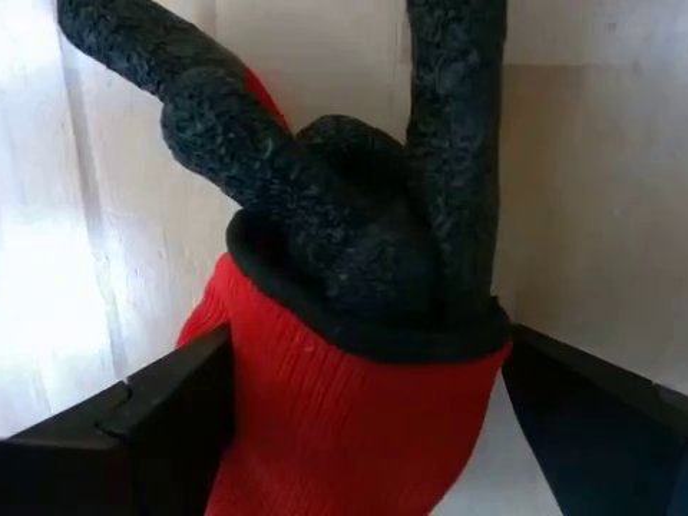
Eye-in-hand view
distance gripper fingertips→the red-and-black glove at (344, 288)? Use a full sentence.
The Euclidean distance from the gripper fingertips to the red-and-black glove at (344, 288) is 38 mm.

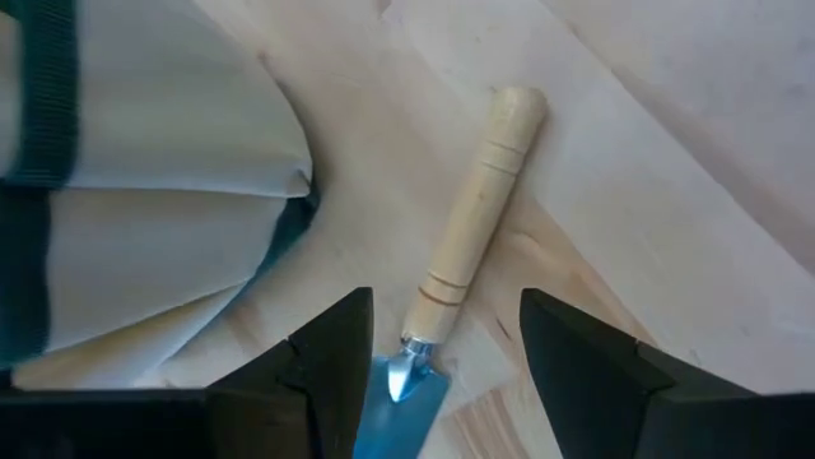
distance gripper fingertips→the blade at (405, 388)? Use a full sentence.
The Euclidean distance from the gripper fingertips to the blade at (405, 388) is 60 mm.

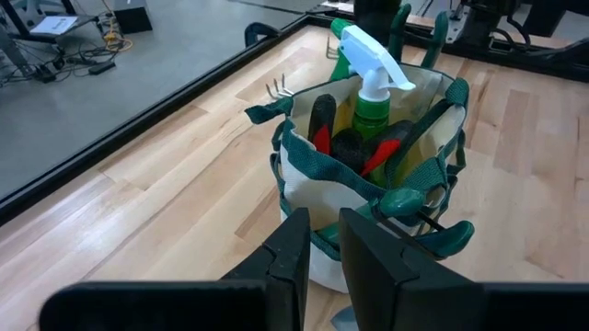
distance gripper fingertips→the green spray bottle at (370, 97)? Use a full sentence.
The Euclidean distance from the gripper fingertips to the green spray bottle at (370, 97) is 142 mm.

